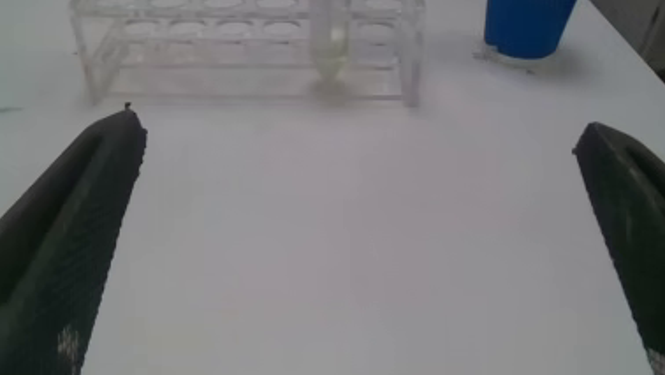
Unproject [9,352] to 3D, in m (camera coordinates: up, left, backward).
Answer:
(-0.021, 0.041, -0.071)

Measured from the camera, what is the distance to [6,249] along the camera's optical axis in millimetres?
83

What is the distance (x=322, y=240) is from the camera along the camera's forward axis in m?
0.316

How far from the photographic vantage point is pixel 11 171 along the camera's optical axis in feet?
1.156

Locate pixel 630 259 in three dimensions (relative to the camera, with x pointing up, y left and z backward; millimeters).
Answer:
(-13, -54, -105)

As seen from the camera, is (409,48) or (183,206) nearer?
(183,206)

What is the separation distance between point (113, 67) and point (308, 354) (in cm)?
27.6

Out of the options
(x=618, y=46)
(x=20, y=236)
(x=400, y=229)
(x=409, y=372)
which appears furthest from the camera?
(x=618, y=46)

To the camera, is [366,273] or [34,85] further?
[34,85]

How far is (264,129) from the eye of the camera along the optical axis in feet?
1.270

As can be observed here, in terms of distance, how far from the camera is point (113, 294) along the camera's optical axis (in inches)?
11.26

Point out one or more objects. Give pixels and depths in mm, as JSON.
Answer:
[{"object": "rack", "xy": [250, 29], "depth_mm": 386}]

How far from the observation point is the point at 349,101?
0.414 m

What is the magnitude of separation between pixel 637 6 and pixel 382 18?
1443 millimetres

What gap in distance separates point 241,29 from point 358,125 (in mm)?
104

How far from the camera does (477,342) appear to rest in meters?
0.273

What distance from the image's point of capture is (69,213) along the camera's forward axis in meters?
0.090

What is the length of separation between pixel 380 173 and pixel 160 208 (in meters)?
0.135
